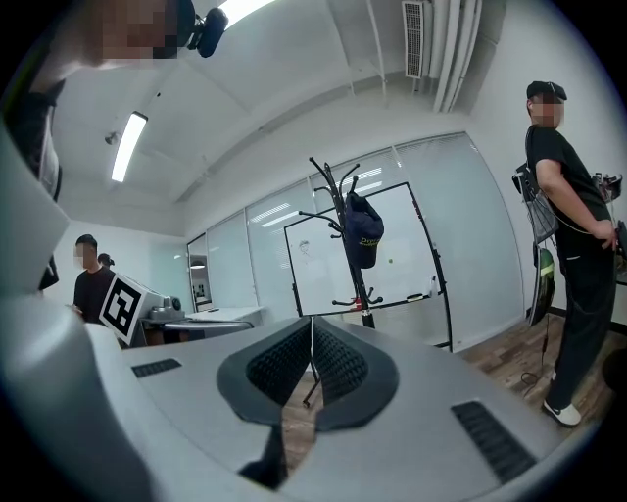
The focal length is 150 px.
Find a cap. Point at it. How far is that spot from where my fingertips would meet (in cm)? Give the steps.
Where the fingertips would meet: pixel (305, 319), depth: about 10.7 cm
Cap: pixel (364, 225), depth: about 46.0 cm
Forward = object depth - fingertip depth = 46.0 - 10.7 = 35.3 cm
Right of the fingertips: about 16.9 cm
Down from the fingertips: about -12.9 cm
Straight-line distance = sqrt(forward^2 + right^2 + down^2) = sqrt(35.3^2 + 16.9^2 + (-12.9)^2) = 41.2 cm
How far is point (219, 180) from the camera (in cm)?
233.7
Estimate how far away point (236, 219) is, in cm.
212.5
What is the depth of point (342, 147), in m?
1.585
